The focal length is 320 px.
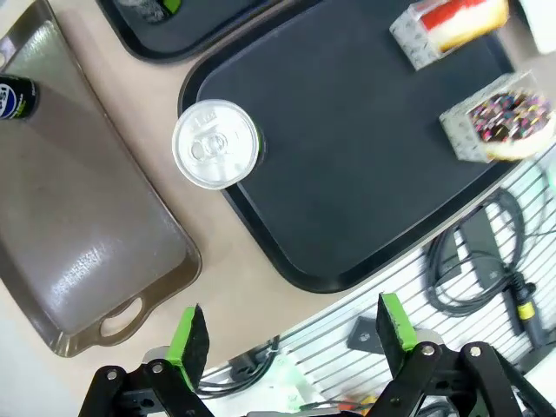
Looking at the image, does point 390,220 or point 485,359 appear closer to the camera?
point 485,359

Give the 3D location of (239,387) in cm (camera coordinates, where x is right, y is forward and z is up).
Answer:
(-6.9, 50.1, -31.1)

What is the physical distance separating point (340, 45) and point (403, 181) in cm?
14.9

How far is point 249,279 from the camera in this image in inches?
12.96

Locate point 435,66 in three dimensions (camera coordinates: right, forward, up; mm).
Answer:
(163, 274, 151)

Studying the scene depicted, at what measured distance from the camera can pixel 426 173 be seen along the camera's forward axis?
0.300m

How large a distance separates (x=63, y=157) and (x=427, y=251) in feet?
1.736

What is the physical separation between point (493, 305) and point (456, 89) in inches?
18.33

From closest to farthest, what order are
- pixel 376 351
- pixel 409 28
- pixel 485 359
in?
1. pixel 485 359
2. pixel 409 28
3. pixel 376 351

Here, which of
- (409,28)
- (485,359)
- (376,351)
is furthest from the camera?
(376,351)

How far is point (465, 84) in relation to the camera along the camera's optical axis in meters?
0.277

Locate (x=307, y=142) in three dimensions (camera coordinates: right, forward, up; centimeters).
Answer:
(2.8, 29.5, 6.6)

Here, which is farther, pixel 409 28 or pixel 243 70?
pixel 243 70

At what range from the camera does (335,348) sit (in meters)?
0.518

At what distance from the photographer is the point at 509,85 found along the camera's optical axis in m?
0.238

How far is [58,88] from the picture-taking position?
27.6cm

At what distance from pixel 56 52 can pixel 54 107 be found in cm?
6.7

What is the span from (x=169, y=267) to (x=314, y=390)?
0.396 meters

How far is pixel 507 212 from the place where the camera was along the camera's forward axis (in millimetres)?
464

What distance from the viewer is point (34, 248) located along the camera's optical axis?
0.316 metres

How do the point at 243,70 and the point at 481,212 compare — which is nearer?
the point at 243,70

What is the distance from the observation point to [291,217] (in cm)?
31.0
